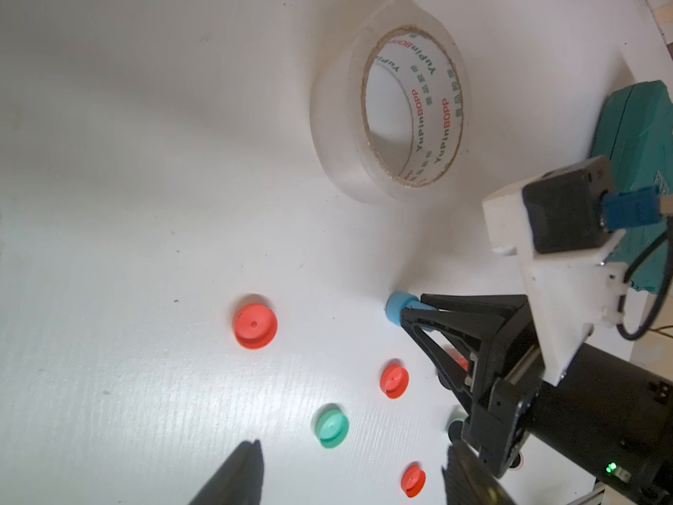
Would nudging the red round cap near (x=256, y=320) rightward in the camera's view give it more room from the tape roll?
no
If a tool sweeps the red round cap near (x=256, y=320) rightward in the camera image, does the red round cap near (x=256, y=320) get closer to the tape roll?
yes
